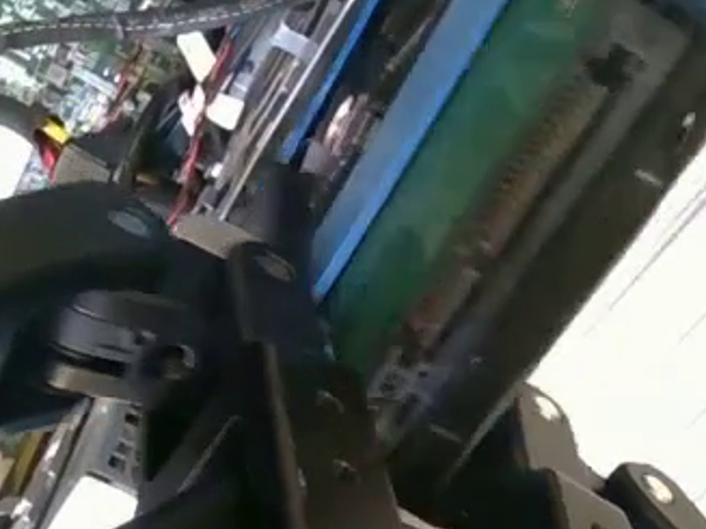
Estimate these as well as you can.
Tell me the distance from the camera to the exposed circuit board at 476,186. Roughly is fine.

11 centimetres.

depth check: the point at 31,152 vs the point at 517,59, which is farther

The point at 31,152.

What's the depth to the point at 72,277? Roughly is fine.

10 centimetres.

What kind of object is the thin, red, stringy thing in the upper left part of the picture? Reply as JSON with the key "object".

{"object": "wire"}

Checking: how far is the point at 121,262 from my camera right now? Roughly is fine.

10 centimetres.

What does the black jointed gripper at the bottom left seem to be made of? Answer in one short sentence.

It seems to be made of black plastic or painted metal.

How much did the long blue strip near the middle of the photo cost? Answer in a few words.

Can't tell from the photo.

